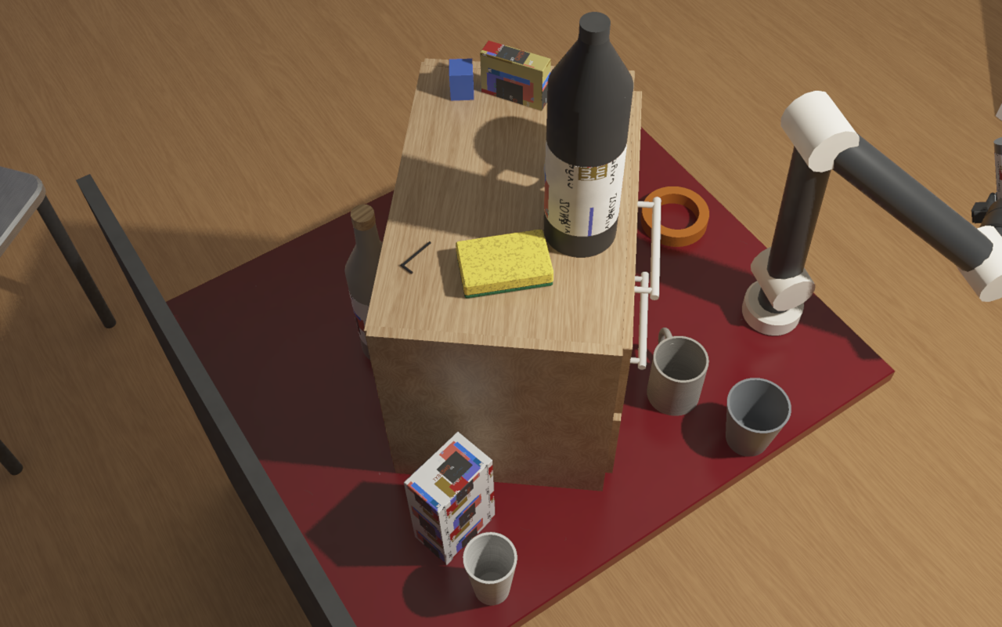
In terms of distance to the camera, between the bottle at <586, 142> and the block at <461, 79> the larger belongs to the block.
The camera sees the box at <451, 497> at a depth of 1.26 metres.
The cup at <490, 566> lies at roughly 1.36 metres from the camera.
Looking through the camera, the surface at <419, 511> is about 1.30 metres away.
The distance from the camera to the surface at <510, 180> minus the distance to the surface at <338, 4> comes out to -1.68 metres.
